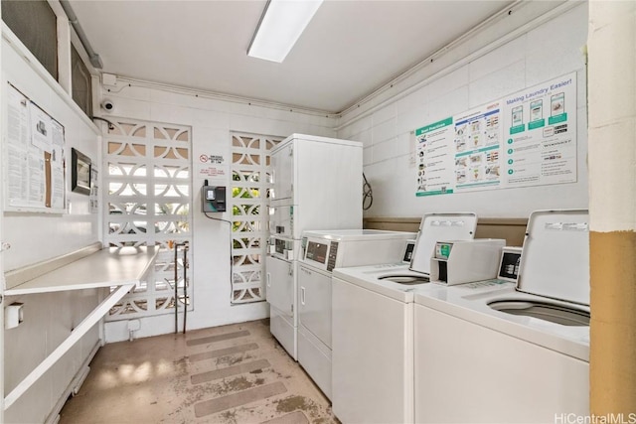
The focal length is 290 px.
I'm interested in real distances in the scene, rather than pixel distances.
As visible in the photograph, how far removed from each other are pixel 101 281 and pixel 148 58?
7.42 ft

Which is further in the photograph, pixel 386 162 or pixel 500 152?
pixel 386 162

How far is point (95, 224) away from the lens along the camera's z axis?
2.82 metres

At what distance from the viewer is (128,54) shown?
2600mm

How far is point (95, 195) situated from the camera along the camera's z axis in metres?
2.83

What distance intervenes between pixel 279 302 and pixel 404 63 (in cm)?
261

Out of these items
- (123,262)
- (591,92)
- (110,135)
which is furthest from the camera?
(110,135)

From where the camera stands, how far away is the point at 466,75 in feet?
7.48

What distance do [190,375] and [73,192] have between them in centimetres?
170

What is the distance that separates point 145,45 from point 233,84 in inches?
36.2

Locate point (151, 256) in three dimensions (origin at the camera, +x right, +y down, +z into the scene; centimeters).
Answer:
(-134, 36, 233)

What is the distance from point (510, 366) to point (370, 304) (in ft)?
2.29

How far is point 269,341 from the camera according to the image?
305cm

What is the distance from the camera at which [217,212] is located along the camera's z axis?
3.26 m

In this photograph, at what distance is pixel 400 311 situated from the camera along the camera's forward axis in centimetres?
135

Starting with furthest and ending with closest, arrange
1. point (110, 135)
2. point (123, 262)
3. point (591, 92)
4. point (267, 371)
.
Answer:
point (110, 135) > point (267, 371) > point (123, 262) > point (591, 92)

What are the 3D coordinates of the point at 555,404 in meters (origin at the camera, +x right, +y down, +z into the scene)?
(0.69, 0.56, 0.84)

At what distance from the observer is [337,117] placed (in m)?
4.10

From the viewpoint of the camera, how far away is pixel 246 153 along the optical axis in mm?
3641

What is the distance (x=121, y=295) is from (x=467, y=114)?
8.39 ft

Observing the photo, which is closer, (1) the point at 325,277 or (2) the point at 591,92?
(2) the point at 591,92

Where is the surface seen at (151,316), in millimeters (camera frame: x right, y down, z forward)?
(-1837, 1152, 3188)
